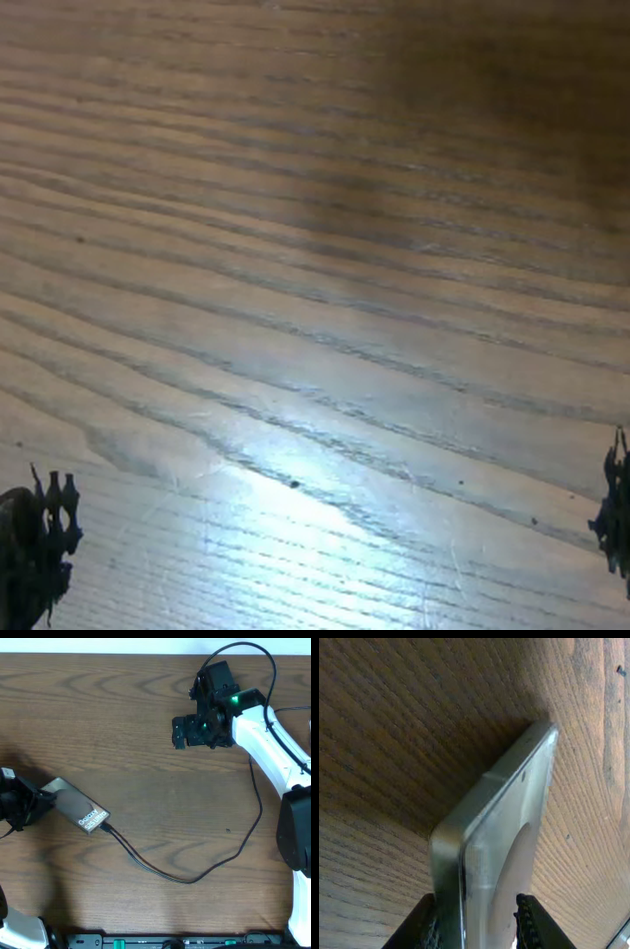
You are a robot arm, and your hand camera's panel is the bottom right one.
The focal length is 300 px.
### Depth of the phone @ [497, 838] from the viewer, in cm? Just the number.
9.9

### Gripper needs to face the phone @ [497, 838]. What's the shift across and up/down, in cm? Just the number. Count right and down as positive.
[0.3, -1.9]

